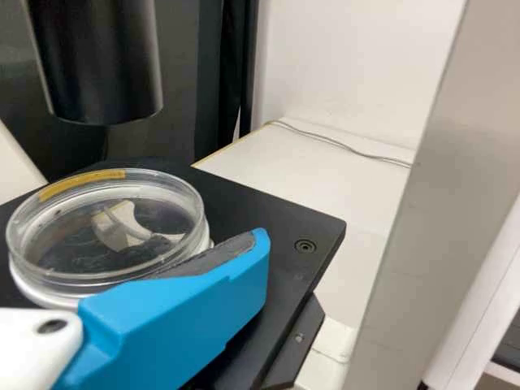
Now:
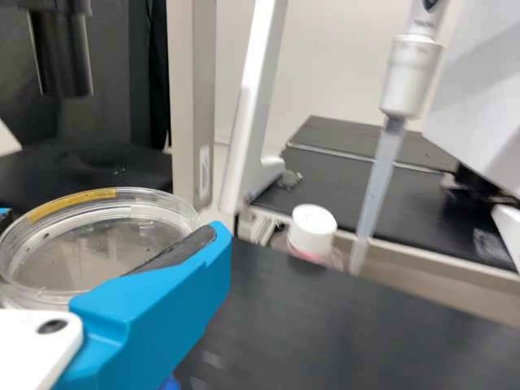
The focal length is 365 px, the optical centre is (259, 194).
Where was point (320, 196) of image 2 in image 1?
out of view
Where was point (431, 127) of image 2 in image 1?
out of view
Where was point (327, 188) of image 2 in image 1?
out of view
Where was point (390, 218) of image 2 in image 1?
out of view
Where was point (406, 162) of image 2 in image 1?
out of view
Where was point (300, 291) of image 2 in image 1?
out of view
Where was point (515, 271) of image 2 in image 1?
out of view
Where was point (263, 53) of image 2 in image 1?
out of view
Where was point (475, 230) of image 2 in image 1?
out of view
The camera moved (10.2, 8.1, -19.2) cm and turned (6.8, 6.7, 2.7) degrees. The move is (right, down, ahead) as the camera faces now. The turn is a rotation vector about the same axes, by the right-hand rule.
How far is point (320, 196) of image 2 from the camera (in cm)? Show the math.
Match in image 1: out of view, so can't triangulate
Depth by eye: about 45.3 cm
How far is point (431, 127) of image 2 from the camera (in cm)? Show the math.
Match in image 1: out of view, so can't triangulate
Depth by eye: about 56.0 cm
